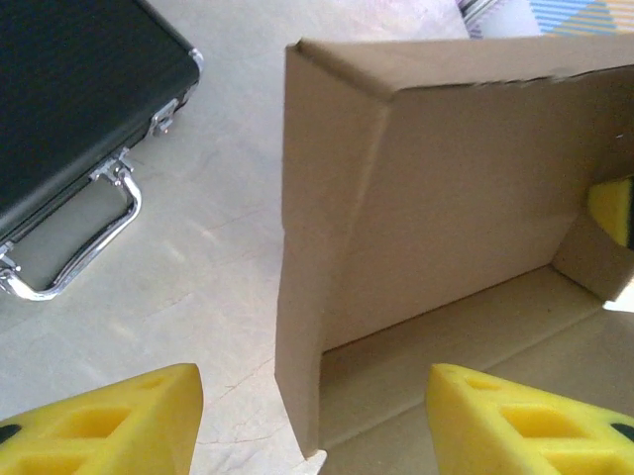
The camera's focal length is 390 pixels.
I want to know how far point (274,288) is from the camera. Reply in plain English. Looking through the camera, point (274,288) is about 13.6 inches away.
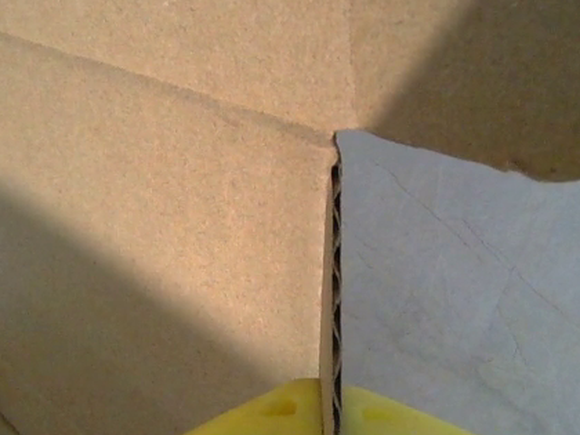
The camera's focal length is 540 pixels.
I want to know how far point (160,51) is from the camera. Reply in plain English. Looking through the camera, point (160,51) is about 3.8 inches away.
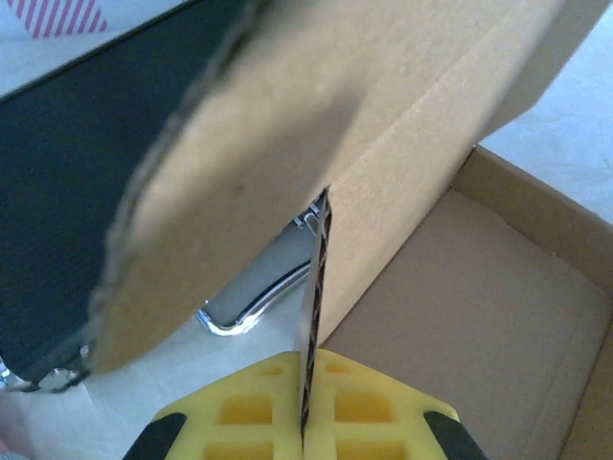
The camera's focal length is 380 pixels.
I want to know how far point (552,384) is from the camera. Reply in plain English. Looking through the camera, point (552,384) is about 9.2 inches away.
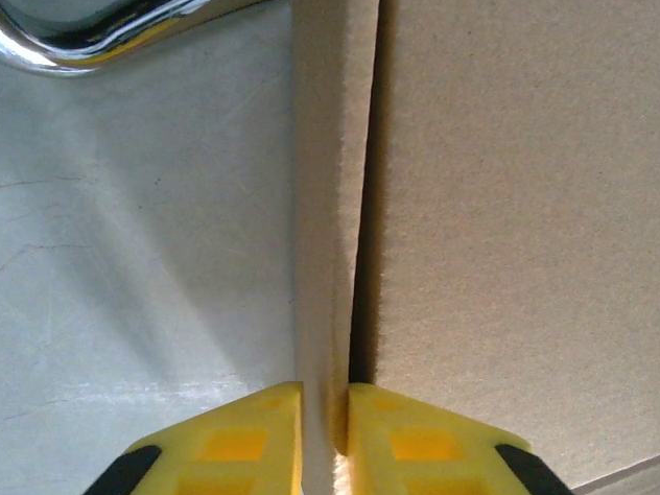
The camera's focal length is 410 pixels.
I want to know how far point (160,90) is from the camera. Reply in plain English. Looking through the camera, point (160,90) is about 3.6 inches away.
